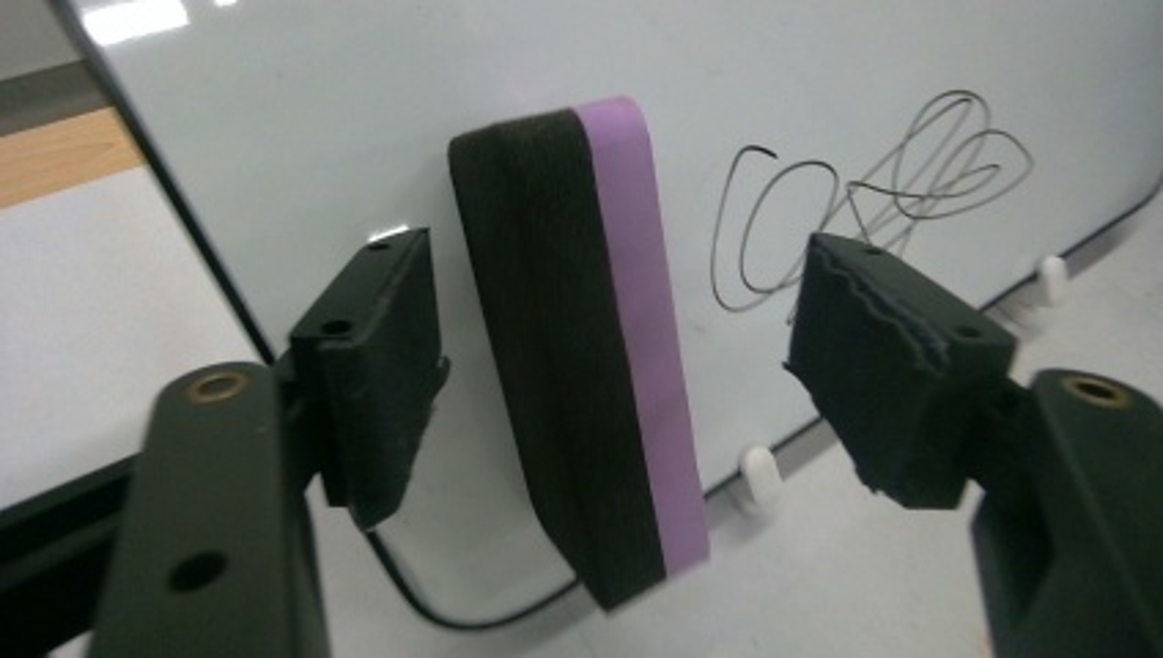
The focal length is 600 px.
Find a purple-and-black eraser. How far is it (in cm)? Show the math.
Position in the image: (591, 357)
Endpoints: (540, 116), (650, 586)
Apparent size = √((650 - 540)² + (586 - 116)²) = 483 px
Real size ≈ 10.9 cm
Depth = focal length × real size / apparent size = 600 × 10.9 / 483 = 13.5 cm
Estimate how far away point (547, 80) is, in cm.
14.9
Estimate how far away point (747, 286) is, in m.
0.190
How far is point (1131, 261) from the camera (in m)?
0.299
